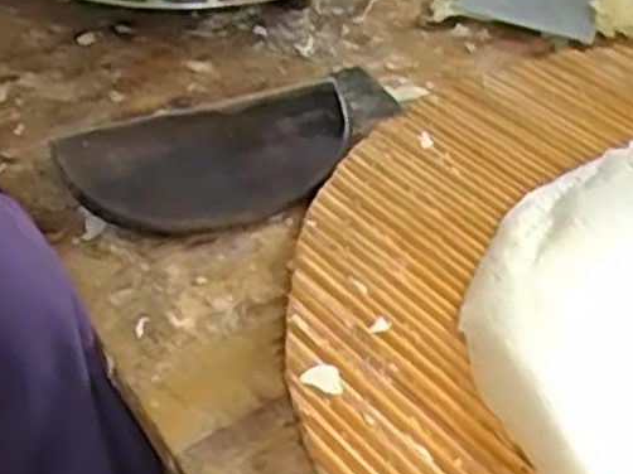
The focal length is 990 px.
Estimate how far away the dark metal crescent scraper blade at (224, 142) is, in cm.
56.8
